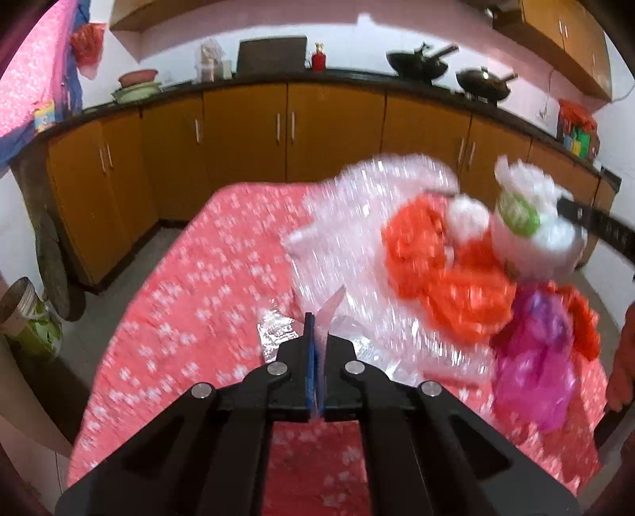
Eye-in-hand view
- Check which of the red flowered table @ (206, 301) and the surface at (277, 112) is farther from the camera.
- The surface at (277, 112)
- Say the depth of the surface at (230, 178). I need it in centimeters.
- 100.7 centimeters
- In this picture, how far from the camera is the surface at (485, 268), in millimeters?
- 147 millimeters
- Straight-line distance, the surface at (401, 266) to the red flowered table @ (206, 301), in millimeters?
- 168 millimeters
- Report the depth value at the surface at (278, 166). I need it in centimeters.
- 96.2 centimeters
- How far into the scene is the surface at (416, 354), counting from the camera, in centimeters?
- 13.8 centimeters
